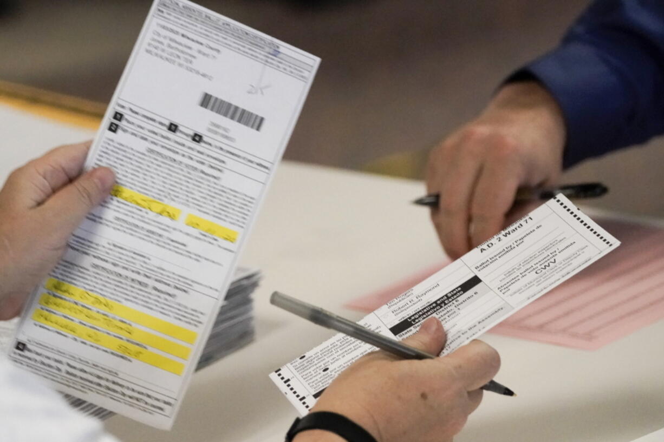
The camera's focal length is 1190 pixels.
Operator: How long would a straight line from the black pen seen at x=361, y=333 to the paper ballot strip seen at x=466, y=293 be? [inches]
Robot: ~2.7 inches
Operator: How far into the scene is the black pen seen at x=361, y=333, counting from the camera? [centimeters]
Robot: ~65.4 centimeters
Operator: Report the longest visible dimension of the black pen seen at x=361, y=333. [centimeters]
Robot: ~14.5 centimeters
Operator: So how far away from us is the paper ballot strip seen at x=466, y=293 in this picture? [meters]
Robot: ~0.676 meters
